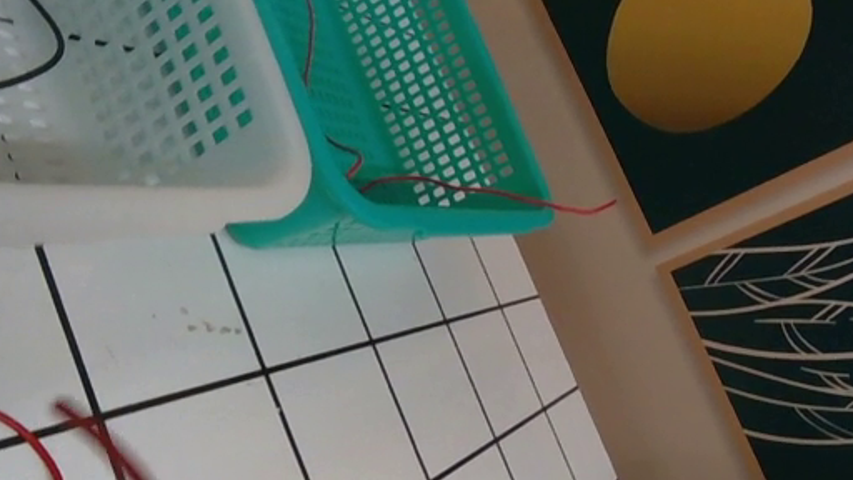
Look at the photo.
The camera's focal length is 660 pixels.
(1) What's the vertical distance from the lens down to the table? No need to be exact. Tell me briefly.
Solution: The camera is at 27cm.
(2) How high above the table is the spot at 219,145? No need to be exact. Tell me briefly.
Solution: It's 8cm up.
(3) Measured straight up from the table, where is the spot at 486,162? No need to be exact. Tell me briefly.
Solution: Its height is 8cm.
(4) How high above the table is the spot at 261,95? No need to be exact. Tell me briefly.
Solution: Its height is 10cm.
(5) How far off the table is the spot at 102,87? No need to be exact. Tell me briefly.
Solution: Its height is 3cm.
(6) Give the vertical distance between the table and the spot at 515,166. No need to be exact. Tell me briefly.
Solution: Its height is 9cm.
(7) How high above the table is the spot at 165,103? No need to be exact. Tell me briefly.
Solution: Its height is 6cm.
